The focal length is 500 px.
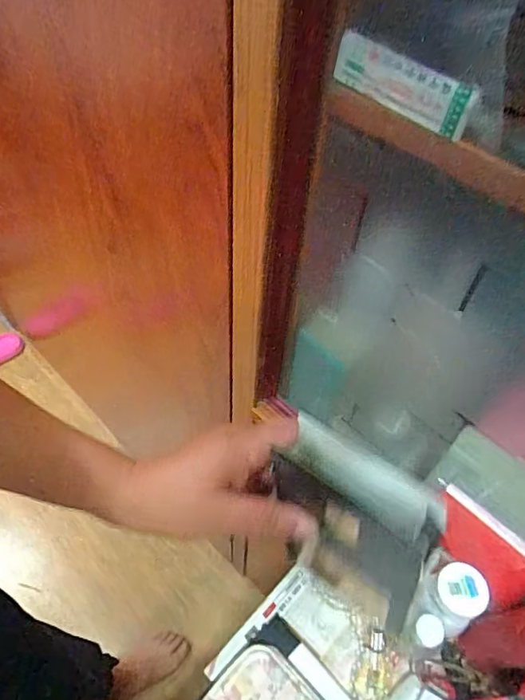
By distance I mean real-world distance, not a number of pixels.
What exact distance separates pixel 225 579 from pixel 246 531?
3.223ft

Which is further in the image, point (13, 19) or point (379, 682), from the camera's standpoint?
point (13, 19)

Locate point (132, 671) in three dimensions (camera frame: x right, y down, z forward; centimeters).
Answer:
(-28.0, 69.2, 107.6)

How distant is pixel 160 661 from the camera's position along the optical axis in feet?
3.553

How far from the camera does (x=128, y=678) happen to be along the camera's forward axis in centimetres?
106.8

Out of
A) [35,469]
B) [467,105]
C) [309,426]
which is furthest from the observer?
[35,469]

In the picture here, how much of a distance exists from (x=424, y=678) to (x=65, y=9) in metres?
0.694

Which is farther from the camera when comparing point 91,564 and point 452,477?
point 91,564

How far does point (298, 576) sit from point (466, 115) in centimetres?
42.9

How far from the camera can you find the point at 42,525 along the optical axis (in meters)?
1.292

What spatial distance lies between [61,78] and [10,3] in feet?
0.251

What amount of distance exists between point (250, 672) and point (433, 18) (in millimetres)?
478

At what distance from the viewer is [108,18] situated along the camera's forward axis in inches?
17.06

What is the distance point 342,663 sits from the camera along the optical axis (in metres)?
0.455

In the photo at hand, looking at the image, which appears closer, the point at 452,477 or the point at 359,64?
the point at 359,64

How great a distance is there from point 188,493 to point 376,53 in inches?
10.90

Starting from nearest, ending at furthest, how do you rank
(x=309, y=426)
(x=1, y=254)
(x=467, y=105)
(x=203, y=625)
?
(x=467, y=105) < (x=309, y=426) < (x=203, y=625) < (x=1, y=254)

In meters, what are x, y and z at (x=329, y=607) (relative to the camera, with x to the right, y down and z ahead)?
(0.064, 0.245, 0.478)

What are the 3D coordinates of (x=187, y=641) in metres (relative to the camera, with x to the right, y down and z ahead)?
(-0.169, 0.653, 1.121)

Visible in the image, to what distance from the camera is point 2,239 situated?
4.410ft

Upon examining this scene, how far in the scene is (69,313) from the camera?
5.423ft

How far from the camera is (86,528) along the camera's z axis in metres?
1.301

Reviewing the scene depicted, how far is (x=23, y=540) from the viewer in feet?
4.108
